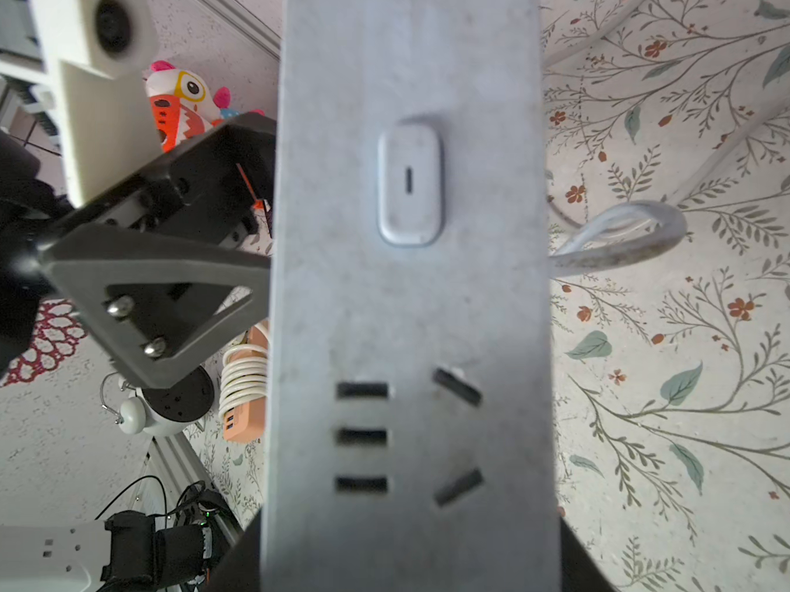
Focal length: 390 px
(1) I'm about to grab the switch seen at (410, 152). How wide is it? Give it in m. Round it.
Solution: 0.01 m.
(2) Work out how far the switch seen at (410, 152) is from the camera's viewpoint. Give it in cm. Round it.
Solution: 6 cm.
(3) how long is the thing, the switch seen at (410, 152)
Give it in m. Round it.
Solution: 0.02 m.
